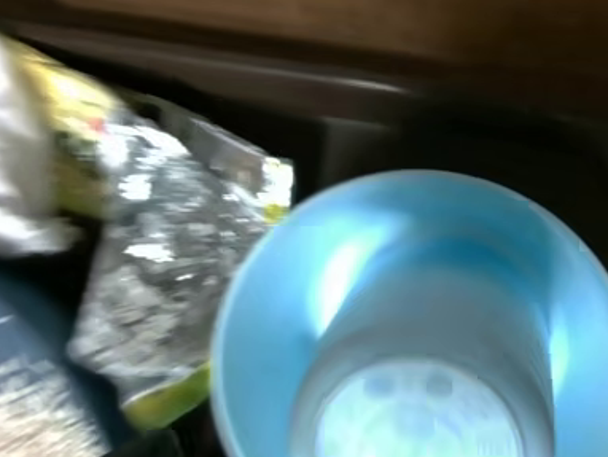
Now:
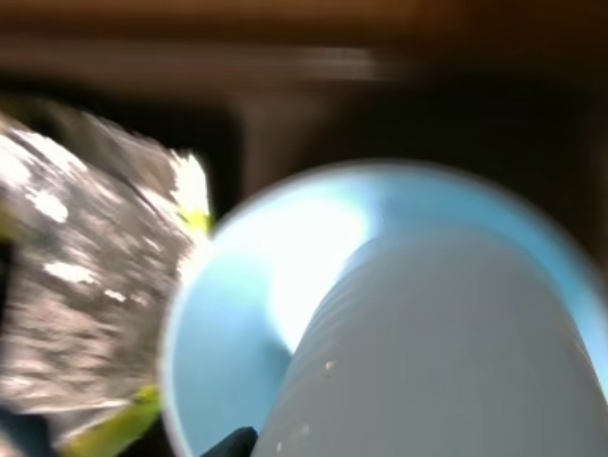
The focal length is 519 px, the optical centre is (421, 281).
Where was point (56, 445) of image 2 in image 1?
[122, 405]
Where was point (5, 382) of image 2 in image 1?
[83, 345]
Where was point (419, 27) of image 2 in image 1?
[491, 73]
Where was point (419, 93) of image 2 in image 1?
[484, 129]
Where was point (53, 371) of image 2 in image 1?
[123, 340]
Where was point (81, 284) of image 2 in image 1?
[156, 264]
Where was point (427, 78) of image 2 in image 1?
[492, 117]
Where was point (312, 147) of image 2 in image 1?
[381, 166]
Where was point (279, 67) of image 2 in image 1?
[362, 93]
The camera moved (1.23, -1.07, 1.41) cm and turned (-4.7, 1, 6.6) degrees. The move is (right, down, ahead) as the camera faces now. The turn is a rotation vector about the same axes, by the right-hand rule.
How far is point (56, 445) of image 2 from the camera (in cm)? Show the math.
Match in image 1: (122, 405)
Lens distortion: small
Without the rotation = (122, 405) rotated by (4.7, -1, -6.6) degrees = (129, 395)
Shift in x = 129 − 56 = 73 px
Pixels from centre = 129 − 421 = -292 px
Depth = (focal length × move right − pixels from centre × move ahead) ÷ shift = (519 × 1.23 − (-292) × 1.41) ÷ 73 = (638.37 − (-411.72)) ÷ 73 = 1050.09 ÷ 73 = 14.4 cm
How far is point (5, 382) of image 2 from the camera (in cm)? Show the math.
Match in image 1: (83, 345)
Lens distortion: too large to triangulate
Depth by eye ≈ 14.9 cm
